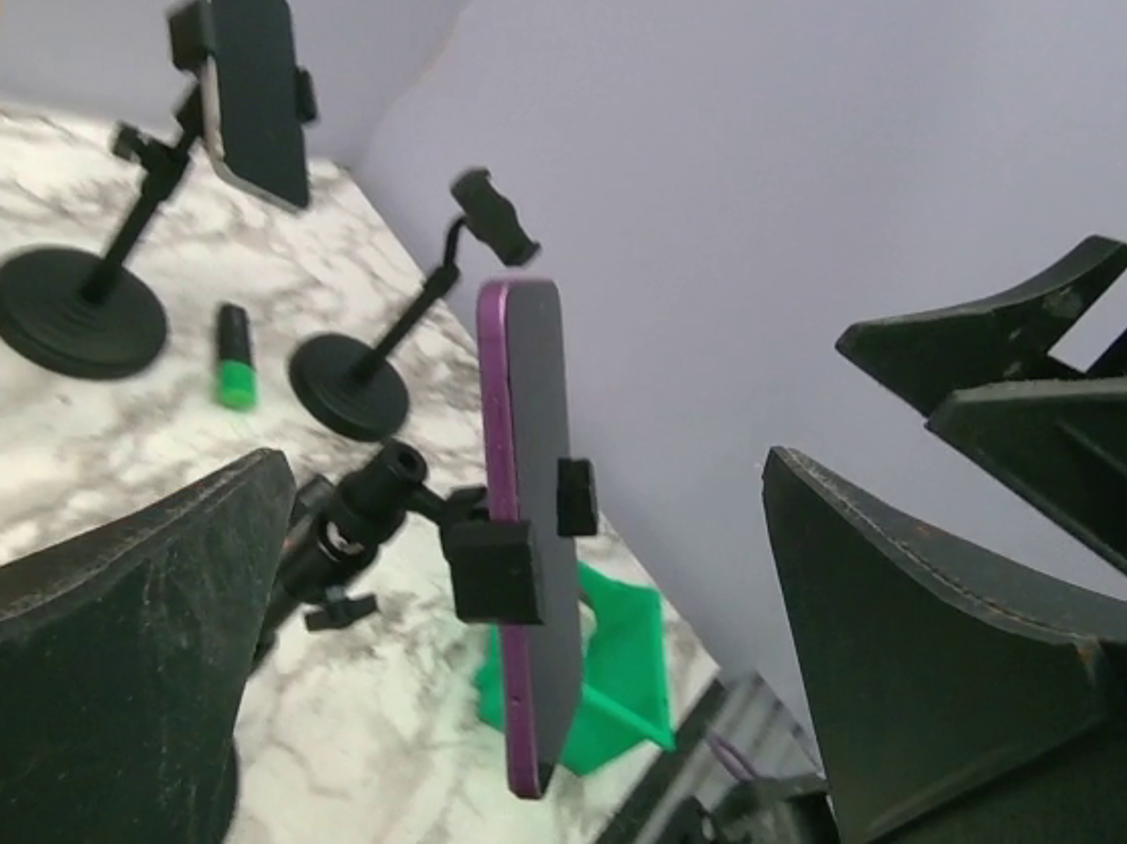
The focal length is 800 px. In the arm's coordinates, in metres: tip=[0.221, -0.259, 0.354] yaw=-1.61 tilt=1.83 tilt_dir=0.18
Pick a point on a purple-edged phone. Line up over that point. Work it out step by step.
Purple-edged phone: at (518, 311)
Going straight down, the gripper lands: below the picture
Error right in the picture ≈ -0.001 m
Error up in the picture ≈ 0.075 m
Picture right, in the arm's axes = (cos(yaw), sin(yaw)) = (cos(-1.61), sin(-1.61)) = (-0.039, -0.999)
Picture up, in the arm's axes = (-sin(yaw), cos(yaw)) = (0.999, -0.039)
Move = error right · picture right + error up · picture up = -0.001 · (-0.039, -0.999) + 0.075 · (0.999, -0.039) = (0.075, -0.002) m
Goal = tip + move = (0.221, -0.259) + (0.075, -0.002) = (0.296, -0.261) m
Length of the move = √(0.075² + (-0.002)²) = 0.075 m
Already lined up (within 0.02 m)? 0.075 ≥ 0.02, so no
